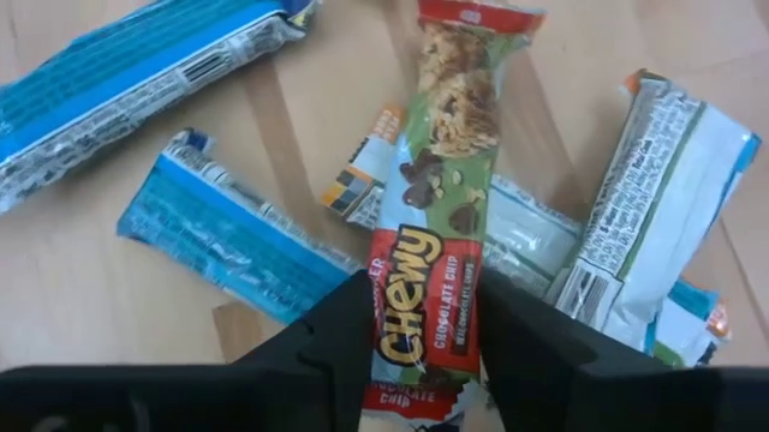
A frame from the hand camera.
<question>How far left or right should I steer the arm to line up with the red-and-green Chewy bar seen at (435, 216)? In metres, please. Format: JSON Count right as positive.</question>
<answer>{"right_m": 0.002}</answer>
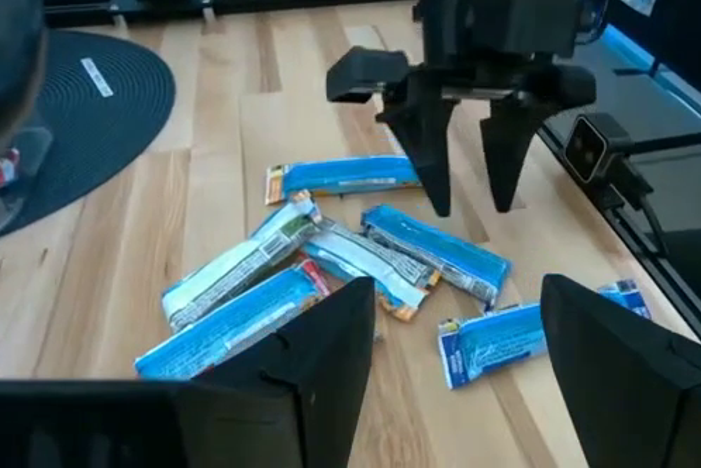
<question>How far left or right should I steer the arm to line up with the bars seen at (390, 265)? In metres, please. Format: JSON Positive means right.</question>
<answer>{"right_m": -0.030}</answer>
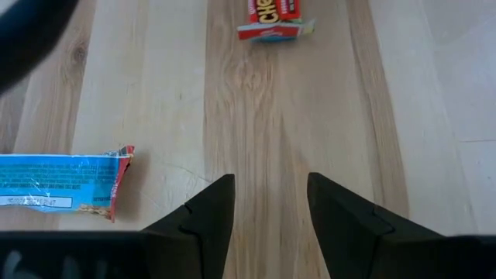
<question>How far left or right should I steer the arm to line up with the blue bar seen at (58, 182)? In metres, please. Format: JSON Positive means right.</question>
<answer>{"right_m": -0.116}</answer>
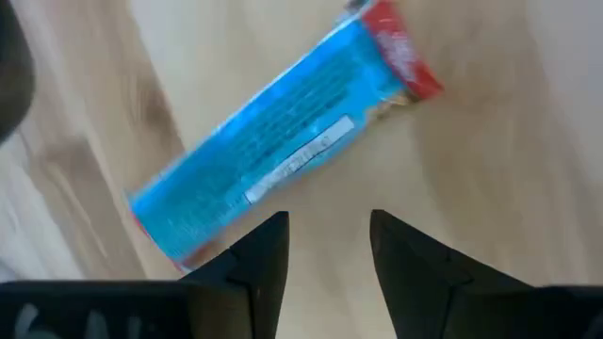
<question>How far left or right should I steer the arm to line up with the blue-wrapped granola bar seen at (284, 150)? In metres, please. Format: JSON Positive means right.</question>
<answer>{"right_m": -0.017}</answer>
